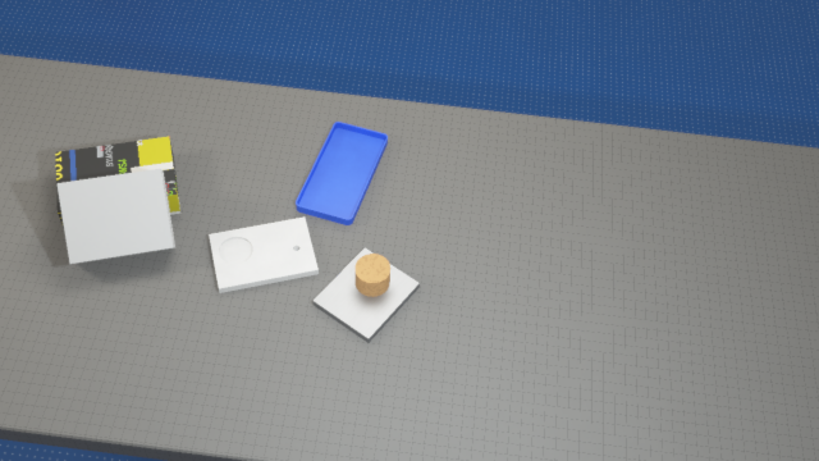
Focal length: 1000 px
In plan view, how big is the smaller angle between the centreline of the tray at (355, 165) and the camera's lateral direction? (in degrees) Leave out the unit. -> 73
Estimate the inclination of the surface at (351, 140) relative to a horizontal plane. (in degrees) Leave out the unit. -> 0
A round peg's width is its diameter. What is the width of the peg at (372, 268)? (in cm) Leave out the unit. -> 4.0
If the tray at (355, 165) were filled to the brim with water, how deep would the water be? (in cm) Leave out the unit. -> 1.0
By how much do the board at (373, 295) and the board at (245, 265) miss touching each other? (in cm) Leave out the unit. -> 2.2
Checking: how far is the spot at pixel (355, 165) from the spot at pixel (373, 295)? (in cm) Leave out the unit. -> 20.0
